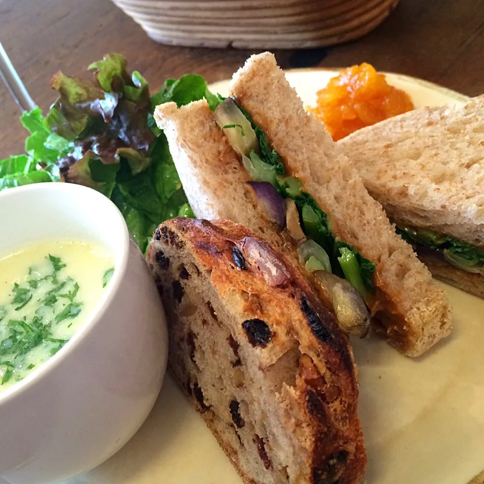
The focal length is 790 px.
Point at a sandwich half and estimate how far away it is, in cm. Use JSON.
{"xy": [308, 186], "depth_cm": 26.2}
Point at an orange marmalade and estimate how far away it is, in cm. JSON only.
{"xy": [358, 101], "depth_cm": 31.5}
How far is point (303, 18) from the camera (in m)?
0.401
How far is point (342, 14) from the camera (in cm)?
40.1
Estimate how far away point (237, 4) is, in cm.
40.1
